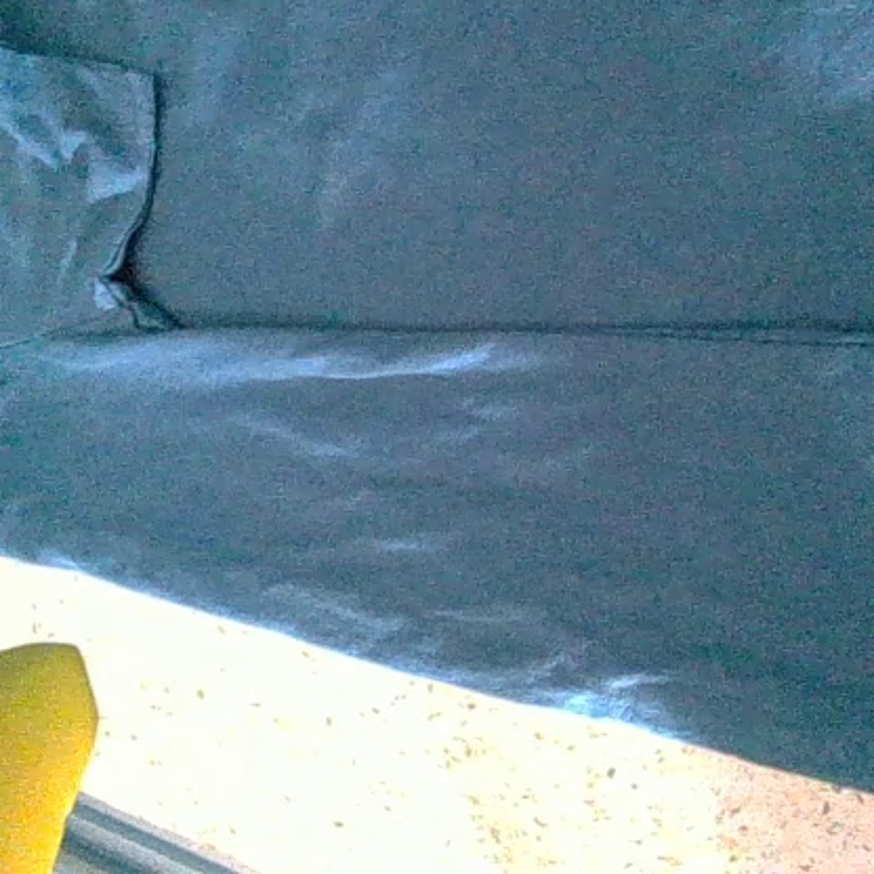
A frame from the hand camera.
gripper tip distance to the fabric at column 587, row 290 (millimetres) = 150
